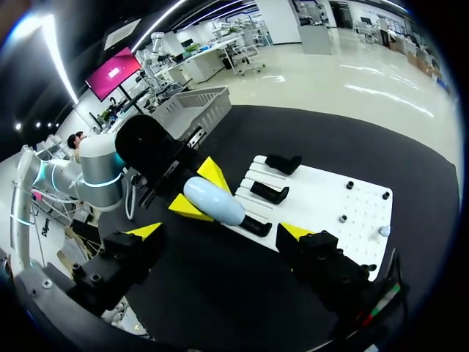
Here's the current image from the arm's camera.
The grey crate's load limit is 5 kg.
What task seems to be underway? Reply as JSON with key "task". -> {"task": "handling a pale blue and black object at a white board with black parts"}
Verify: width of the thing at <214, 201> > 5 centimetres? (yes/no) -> no
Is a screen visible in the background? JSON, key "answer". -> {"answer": "yes"}
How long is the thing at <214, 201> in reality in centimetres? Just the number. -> 5.7
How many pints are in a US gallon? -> There are 8 US pints in one US gallon.
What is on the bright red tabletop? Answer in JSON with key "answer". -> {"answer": "The tabletop is black, not red; a white board with black parts is on it."}
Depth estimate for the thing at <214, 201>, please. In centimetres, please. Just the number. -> 11.5
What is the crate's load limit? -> 5 kg
